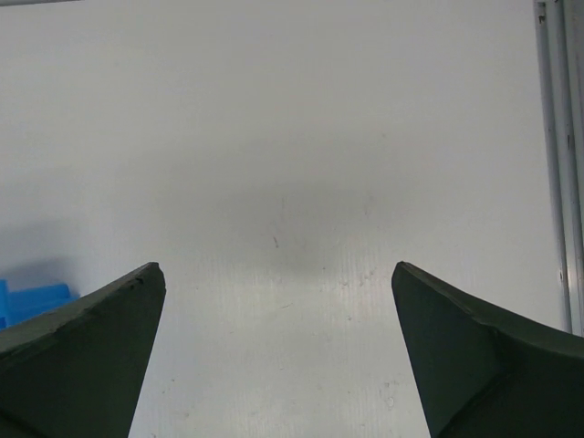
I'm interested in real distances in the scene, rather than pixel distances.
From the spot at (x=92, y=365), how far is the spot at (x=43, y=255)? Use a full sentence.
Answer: Taking depth into account, the spot at (x=92, y=365) and the spot at (x=43, y=255) are 15.7 in apart.
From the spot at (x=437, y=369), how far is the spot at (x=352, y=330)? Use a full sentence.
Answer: Taking depth into account, the spot at (x=437, y=369) and the spot at (x=352, y=330) are 12.4 in apart.
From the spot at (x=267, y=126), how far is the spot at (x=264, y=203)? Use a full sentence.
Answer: Taking depth into account, the spot at (x=267, y=126) and the spot at (x=264, y=203) are 3.3 in apart.
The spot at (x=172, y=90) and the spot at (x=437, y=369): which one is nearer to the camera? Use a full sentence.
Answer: Between the spot at (x=172, y=90) and the spot at (x=437, y=369), the lens is nearest to the spot at (x=437, y=369).
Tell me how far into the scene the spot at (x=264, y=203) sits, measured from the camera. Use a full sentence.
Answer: The estimated depth of the spot at (x=264, y=203) from the camera is 16.6 in.
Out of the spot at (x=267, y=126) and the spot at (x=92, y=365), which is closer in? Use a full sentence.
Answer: Looking at the spot at (x=267, y=126) and the spot at (x=92, y=365), what sits nearer the lens is the spot at (x=92, y=365).
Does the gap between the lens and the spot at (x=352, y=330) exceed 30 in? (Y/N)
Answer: N
